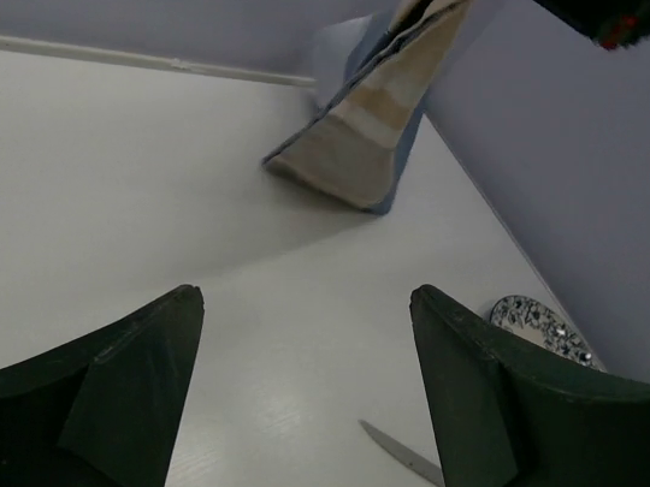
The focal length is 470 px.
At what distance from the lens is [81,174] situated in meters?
0.462

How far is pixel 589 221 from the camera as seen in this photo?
784 mm

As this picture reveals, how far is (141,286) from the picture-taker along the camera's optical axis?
0.427 m

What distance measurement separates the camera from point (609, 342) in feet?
2.536

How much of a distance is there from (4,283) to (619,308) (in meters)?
0.833

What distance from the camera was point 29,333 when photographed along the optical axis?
36.0 centimetres

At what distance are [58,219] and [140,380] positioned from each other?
382mm

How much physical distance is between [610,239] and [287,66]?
59.7 cm

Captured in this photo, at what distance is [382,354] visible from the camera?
526 millimetres

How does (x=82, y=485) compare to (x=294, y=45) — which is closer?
(x=82, y=485)

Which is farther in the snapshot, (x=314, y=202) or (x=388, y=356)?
(x=314, y=202)

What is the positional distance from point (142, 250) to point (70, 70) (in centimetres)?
26.0

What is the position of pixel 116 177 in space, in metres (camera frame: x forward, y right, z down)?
(0.482, -0.216, -0.068)

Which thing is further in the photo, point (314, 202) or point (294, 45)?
point (294, 45)

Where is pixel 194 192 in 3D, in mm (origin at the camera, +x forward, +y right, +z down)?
(521, -145, -56)

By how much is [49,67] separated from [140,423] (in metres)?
0.559

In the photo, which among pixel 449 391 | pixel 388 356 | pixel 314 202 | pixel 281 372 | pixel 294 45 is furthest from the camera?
pixel 294 45

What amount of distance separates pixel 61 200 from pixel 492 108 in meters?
0.764

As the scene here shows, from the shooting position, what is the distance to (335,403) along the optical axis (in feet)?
1.518

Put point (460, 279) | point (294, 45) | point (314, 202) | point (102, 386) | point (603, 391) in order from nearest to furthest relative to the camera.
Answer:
point (603, 391) → point (102, 386) → point (314, 202) → point (460, 279) → point (294, 45)

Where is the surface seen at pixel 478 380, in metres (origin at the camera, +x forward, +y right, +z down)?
(0.088, 0.029, 0.026)

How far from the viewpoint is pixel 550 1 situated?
10.57 inches

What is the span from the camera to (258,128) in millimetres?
650
